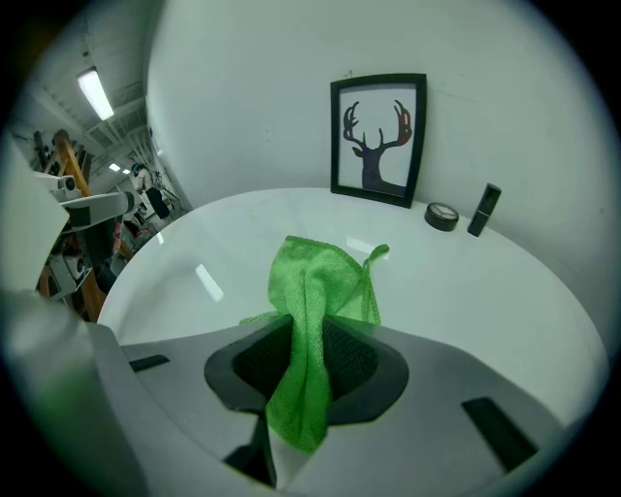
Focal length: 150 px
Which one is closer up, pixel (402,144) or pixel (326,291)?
pixel (326,291)
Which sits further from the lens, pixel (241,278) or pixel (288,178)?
pixel (288,178)
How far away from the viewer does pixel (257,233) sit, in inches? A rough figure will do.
around 9 in
